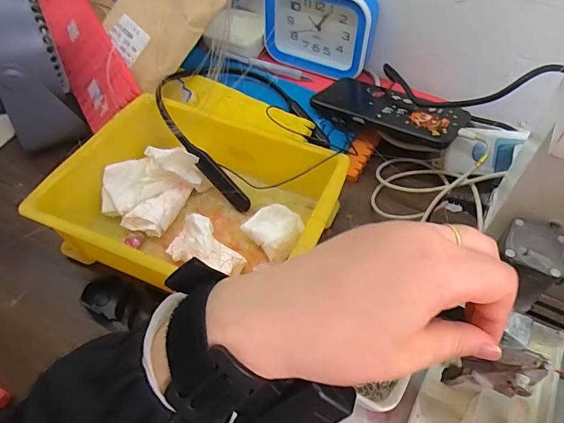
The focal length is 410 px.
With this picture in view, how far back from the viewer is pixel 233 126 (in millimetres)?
427

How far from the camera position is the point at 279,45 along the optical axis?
1.803 feet

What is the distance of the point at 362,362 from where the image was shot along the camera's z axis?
0.172m

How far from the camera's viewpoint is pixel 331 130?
18.92 inches

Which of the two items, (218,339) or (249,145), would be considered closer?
(218,339)

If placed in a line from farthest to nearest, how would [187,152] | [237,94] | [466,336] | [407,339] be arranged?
[237,94] > [187,152] > [466,336] > [407,339]

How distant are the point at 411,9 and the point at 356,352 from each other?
1.402ft

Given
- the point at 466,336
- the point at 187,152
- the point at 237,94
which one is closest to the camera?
the point at 466,336

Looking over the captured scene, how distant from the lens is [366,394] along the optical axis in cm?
31.6

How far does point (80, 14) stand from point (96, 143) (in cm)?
24.7

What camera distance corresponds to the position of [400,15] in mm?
471

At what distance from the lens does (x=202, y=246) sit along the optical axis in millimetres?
372

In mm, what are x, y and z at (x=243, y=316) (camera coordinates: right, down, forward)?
(-17, 46, 180)

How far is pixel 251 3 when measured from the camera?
572 millimetres

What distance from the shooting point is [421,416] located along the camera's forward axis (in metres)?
0.297

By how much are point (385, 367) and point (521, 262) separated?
0.160 m

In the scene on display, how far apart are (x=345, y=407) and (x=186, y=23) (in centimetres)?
43.8

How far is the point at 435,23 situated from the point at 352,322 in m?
0.414

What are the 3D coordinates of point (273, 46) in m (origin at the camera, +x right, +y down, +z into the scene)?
(-0.010, -0.220, 0.552)

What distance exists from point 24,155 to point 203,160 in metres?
0.240

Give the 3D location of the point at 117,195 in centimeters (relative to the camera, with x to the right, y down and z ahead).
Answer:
(-16.6, -1.6, 43.0)

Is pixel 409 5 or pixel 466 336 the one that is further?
pixel 409 5
